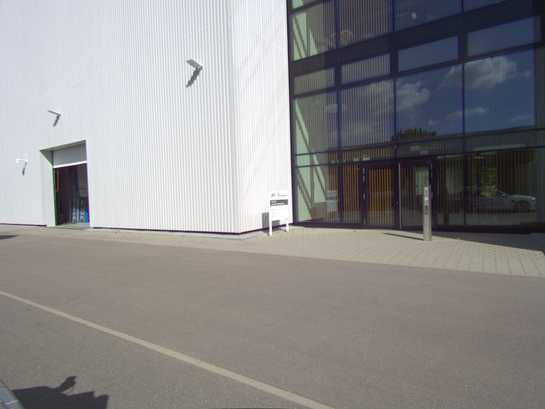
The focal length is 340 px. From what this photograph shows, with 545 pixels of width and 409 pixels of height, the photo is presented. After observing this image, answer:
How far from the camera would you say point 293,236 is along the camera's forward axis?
11526mm

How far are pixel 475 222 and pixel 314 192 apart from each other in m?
5.61

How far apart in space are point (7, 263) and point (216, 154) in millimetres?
6793

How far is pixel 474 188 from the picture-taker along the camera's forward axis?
441 inches

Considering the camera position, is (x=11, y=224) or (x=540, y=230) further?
(x=11, y=224)

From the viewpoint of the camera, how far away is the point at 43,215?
19.1 meters

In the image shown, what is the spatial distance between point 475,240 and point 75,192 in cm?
2303

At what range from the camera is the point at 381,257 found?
747 cm

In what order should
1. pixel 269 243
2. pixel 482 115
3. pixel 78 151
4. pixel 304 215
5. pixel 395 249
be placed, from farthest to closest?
1. pixel 78 151
2. pixel 304 215
3. pixel 482 115
4. pixel 269 243
5. pixel 395 249

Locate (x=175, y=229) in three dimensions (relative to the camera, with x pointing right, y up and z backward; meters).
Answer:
(-3.81, -0.95, -13.11)

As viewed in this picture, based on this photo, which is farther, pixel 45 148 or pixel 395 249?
pixel 45 148

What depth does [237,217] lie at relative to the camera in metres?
11.4

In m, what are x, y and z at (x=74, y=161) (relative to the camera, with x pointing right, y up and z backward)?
(-11.01, 2.30, -18.26)

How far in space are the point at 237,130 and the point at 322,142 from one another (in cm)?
702

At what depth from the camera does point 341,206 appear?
13498 mm

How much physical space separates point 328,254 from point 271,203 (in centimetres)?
406

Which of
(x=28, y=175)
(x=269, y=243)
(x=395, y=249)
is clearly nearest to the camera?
(x=395, y=249)

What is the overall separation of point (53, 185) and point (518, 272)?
22029mm

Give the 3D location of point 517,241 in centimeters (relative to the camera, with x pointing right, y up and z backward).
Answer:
(628, -92, -908)

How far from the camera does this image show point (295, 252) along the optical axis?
8.32 m

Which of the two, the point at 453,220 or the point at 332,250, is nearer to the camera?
the point at 332,250

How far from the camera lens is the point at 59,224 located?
831 inches

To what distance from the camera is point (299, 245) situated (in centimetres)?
942
